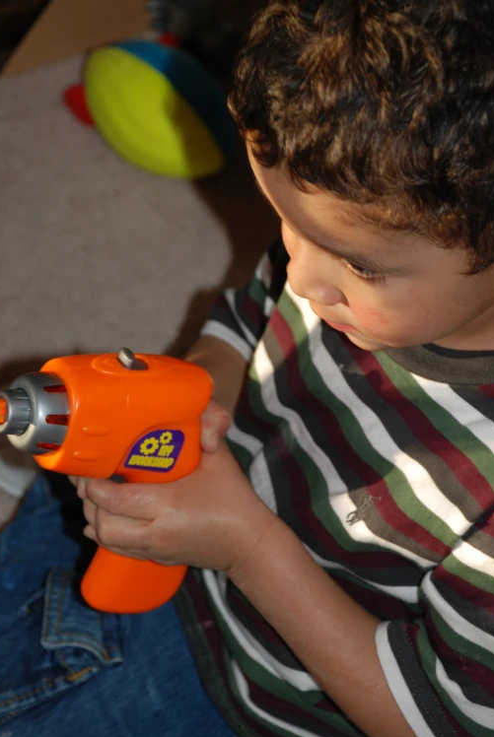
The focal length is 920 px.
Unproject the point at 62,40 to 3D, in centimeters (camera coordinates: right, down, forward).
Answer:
(-35, -63, 175)

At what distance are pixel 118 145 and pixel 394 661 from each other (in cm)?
118

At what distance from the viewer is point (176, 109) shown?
154cm

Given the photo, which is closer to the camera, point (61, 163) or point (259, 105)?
point (259, 105)

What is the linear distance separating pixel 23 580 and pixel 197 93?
3.23 feet

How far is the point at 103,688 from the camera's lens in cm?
76

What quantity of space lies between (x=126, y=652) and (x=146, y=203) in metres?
0.96

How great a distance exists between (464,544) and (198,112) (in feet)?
3.62

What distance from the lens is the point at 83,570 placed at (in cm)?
84

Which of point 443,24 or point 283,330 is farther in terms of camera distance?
point 283,330

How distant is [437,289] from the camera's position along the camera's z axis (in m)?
0.55

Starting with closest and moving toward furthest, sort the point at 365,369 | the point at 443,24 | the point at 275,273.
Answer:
the point at 443,24 < the point at 365,369 < the point at 275,273

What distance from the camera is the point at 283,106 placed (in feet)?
1.67

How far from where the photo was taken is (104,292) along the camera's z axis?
144 centimetres

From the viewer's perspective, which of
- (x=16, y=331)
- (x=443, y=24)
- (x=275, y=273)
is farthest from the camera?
(x=16, y=331)

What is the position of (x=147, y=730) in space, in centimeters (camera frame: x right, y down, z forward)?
(-8, 29, 75)

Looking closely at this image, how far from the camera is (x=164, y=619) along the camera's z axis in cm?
81

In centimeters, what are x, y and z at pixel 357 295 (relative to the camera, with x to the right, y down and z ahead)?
(7, -5, 58)

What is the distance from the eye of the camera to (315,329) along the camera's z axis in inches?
30.5

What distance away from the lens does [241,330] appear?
0.90 meters

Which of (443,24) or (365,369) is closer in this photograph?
(443,24)

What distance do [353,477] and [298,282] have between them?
0.19 m

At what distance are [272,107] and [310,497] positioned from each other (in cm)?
34
